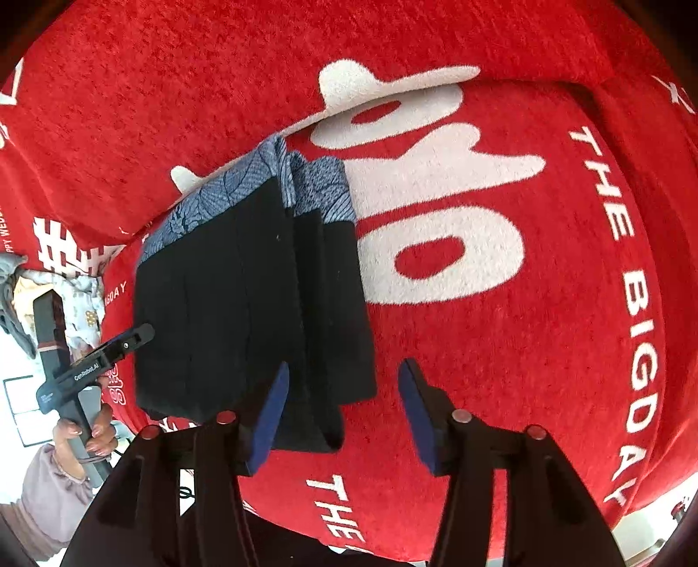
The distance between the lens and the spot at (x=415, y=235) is 6.3 inches.
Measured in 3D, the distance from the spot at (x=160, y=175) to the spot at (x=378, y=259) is 10.8 inches.
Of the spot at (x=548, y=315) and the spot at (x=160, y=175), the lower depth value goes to the spot at (x=548, y=315).
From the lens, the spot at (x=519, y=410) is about 5.2 inches away.
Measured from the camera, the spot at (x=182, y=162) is 8.8 inches away.
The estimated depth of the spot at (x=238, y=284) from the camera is 6.3 inches.
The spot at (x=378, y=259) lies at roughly 6.7 inches from the camera.
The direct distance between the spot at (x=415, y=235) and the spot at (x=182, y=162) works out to 9.8 inches.
